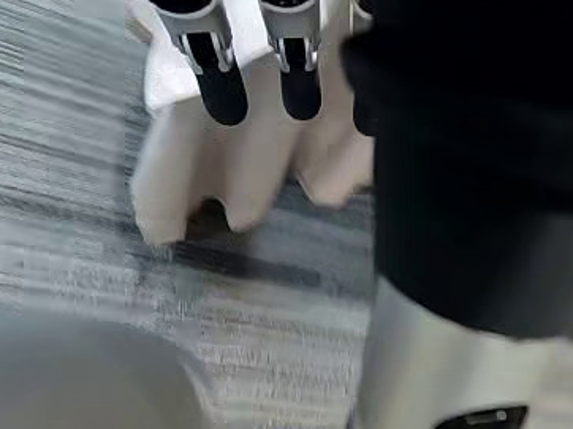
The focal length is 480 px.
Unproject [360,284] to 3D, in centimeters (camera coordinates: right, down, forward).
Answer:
(9.6, 9.0, 61.1)

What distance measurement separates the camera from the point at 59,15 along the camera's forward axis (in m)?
0.605

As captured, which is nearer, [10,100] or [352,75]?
[352,75]

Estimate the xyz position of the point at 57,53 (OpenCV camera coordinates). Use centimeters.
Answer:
(-26.3, -18.8, 59.0)

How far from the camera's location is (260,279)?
0.573 metres

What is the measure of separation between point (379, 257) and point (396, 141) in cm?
2.1

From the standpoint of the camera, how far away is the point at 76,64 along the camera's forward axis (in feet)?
1.943

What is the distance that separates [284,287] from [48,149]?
0.983 ft

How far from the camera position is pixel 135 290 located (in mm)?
531

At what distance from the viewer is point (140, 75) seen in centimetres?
61.5

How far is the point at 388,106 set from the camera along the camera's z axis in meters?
0.062

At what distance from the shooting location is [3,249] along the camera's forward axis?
0.508 meters

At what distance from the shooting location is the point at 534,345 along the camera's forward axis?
2.65 inches

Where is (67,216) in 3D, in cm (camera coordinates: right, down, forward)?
(-22.8, 0.1, 53.6)

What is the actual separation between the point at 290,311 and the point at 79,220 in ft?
0.818

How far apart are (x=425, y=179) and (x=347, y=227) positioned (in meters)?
0.573

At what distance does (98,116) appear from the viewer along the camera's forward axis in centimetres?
58.1

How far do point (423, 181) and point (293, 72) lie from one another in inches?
5.35
